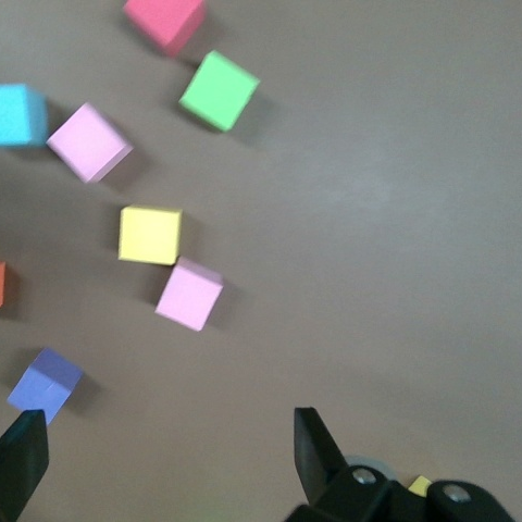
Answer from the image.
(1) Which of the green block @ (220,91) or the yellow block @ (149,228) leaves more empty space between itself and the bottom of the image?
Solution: The green block.
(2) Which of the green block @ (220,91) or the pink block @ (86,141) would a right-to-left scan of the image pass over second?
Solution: The pink block.
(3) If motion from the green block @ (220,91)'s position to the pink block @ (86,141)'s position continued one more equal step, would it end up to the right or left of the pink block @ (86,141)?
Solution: Left.
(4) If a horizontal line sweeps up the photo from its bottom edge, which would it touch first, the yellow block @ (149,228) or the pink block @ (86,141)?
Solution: The yellow block.
